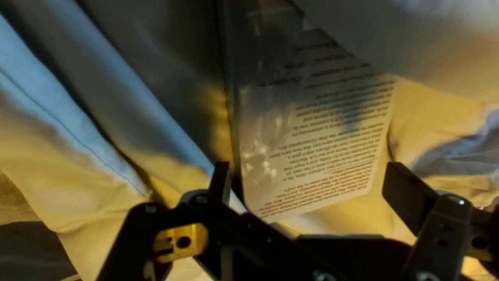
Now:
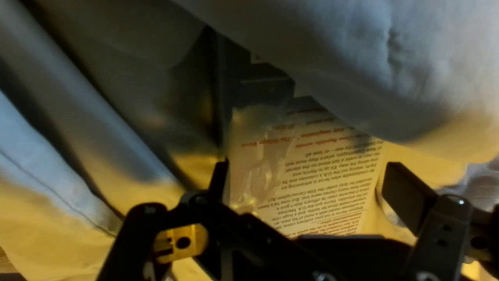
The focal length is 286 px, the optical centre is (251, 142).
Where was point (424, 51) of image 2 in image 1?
out of view
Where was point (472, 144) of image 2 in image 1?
[491, 73]
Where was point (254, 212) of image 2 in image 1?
[265, 162]
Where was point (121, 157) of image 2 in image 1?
[126, 95]
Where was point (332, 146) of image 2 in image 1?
[343, 87]
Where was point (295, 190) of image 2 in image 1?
[306, 137]
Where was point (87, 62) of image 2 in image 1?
out of view
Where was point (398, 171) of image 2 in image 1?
on the gripper
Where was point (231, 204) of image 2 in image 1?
[240, 150]
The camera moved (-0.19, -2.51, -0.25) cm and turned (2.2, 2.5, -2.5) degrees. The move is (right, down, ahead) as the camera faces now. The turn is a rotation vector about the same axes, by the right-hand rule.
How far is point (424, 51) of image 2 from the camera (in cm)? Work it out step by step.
Same point in image 1: out of view, so can't triangulate
Estimated depth: about 10.8 cm
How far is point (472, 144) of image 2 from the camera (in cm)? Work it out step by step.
Same point in image 1: (491, 73)
Lens distortion: small
With the camera's turn undone = (491, 73) rotated by (-2.2, -2.5, 2.5) degrees = (471, 96)
Disparity in y = 96 - 144 = -48 px
Pixels from centre = 96 - 142 = -46 px
Depth = (focal length * move down - pixels from centre * move ahead) / disparity = (286 * (-2.51) - (-46) * (-0.25)) / (-48) = (-717.86 - 11.5) / (-48) = -729.36 / (-48) = 15.2 cm
